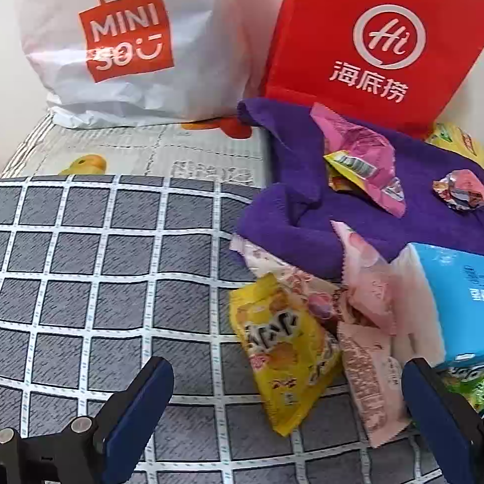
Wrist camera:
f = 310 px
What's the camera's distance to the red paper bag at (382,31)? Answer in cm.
23.8 cm
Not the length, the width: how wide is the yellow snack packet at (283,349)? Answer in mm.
46 mm
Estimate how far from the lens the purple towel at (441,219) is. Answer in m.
0.321 m
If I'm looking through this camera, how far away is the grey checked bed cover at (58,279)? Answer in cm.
16.7 cm
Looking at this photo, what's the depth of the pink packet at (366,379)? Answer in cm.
16.8 cm
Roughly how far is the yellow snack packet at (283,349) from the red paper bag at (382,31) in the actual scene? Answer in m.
0.331 m
